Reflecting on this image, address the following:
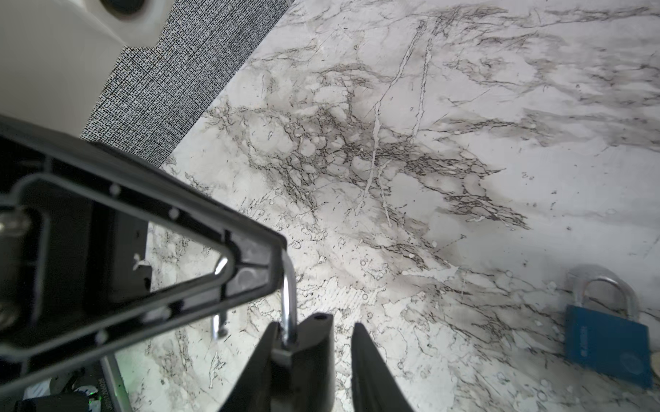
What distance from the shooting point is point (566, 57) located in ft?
0.878

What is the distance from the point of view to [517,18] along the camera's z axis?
0.309 m

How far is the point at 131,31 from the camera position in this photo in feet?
0.283

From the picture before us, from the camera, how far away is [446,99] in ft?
0.979

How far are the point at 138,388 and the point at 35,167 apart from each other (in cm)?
35.4

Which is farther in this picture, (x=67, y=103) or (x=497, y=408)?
(x=497, y=408)

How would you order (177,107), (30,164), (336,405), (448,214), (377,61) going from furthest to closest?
(177,107) → (377,61) → (448,214) → (336,405) → (30,164)

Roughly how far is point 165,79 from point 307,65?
0.992ft

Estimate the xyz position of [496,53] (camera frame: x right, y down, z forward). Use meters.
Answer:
(0.202, -0.175, 0.301)

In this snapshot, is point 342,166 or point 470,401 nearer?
point 470,401

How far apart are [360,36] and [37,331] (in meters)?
0.476

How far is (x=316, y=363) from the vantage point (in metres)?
0.078

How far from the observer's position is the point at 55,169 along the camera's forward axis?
5.8 centimetres

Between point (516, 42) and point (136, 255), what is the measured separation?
0.413 metres

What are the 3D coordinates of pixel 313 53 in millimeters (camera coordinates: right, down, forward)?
(-32, -261, 436)

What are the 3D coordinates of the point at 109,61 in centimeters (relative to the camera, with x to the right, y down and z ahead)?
(-8.9, -5.5, 9.2)

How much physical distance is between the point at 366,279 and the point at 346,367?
75 mm

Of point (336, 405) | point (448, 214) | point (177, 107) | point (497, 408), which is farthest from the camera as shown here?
point (177, 107)

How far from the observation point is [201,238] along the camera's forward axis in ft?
0.220

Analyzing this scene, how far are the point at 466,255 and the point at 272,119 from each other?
13.07 inches

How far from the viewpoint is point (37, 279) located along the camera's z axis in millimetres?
61

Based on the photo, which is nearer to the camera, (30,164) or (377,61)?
(30,164)

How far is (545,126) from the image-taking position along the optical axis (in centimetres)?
24.7
